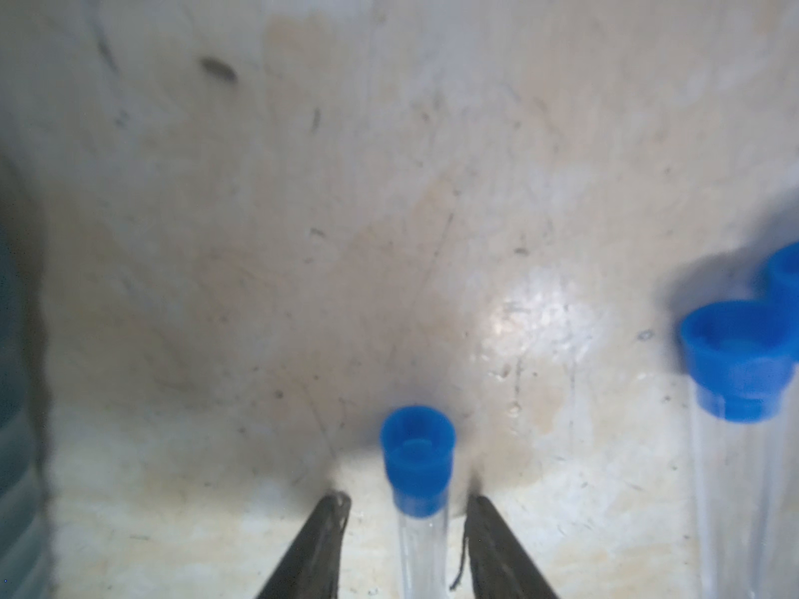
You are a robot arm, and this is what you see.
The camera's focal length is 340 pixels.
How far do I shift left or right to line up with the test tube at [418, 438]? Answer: About 6 millimeters right, I think.
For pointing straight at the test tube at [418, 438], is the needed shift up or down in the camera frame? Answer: It's up.
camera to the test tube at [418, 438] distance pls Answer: The test tube at [418, 438] sits about 77 millimeters away.
